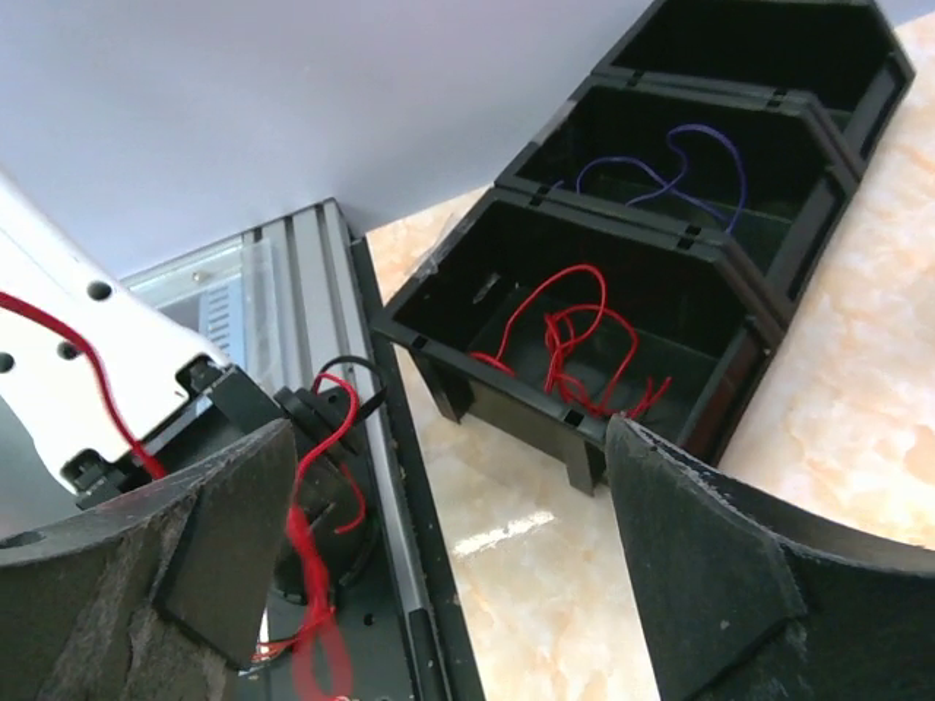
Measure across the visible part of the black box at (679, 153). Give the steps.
True size: about 18.0 cm
Opposite edges: (570, 99), (833, 230)
Apparent size = sqrt((833 - 570)^2 + (230 - 99)^2) = 294 px
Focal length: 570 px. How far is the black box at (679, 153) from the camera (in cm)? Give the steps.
Distance from the camera = focal length * true size / apparent size = 570 * 18.0 / 294 = 34.9 cm
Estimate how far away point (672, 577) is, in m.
0.10
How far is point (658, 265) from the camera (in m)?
0.30
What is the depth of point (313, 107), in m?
0.45
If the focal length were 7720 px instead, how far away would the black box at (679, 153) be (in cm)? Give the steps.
Distance from the camera = focal length * true size / apparent size = 7720 * 18.0 / 294 = 472.7 cm
